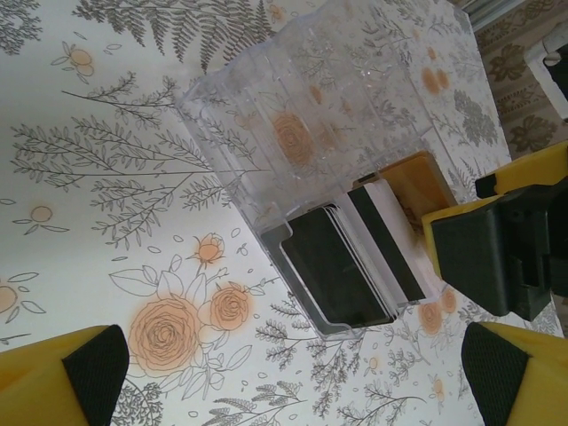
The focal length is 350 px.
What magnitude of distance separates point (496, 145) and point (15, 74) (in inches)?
24.05

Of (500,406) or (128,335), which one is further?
(128,335)

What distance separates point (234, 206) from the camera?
0.237 meters

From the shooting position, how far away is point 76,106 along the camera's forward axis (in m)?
0.190

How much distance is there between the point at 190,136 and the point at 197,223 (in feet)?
0.193

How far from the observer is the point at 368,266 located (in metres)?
0.215

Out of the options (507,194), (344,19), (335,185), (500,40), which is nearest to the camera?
(507,194)

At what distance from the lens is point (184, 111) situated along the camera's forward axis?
0.230 m

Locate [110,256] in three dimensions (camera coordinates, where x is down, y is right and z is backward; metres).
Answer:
(0.023, -0.094, -0.184)

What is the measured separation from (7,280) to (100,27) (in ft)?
0.503

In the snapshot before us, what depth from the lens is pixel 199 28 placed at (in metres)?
0.252

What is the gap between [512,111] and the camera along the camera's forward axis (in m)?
0.637

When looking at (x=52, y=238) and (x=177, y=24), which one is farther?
(x=177, y=24)

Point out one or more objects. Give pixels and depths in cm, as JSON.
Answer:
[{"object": "bench", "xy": [89, 222], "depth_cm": 18.1}]

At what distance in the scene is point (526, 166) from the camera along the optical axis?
213mm

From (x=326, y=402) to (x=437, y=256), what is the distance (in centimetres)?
13.5

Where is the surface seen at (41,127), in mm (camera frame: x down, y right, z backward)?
(-45, -128, -178)

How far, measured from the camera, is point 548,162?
0.201m
